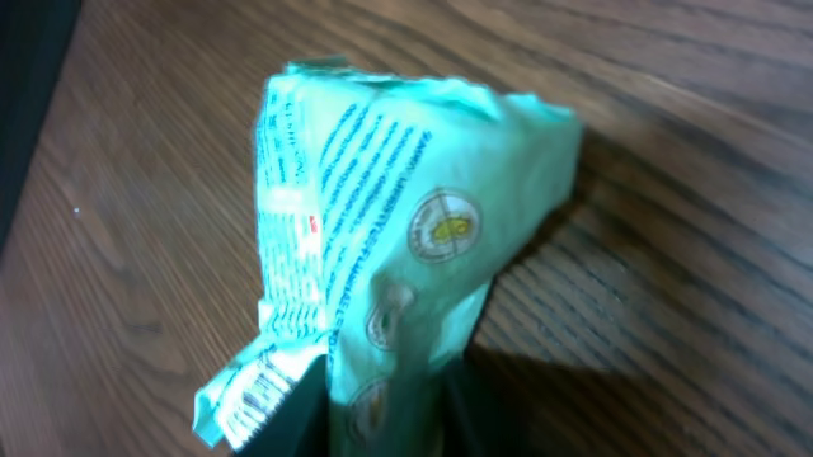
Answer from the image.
<question>Shift the hand to face the teal packet at [416, 169]: how much over and up or down, in mm?</question>
<answer>right: 2; up: 52</answer>
<question>Find the distance between the teal packet at [416, 169] and the camera. In mm, please. Digits only.</question>
<answer>66</answer>
